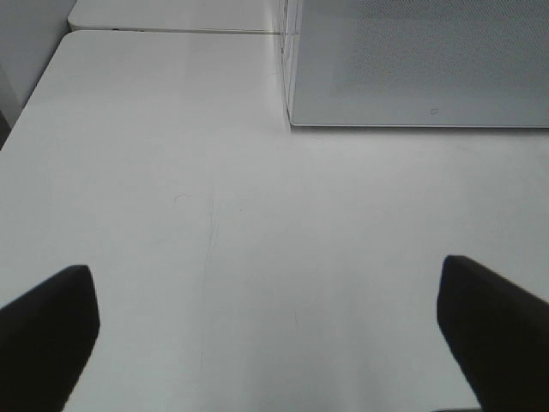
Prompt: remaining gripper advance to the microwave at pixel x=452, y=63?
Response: Approx. 389 mm

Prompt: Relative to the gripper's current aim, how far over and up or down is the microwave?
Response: Right: 206 mm, up: 32 mm

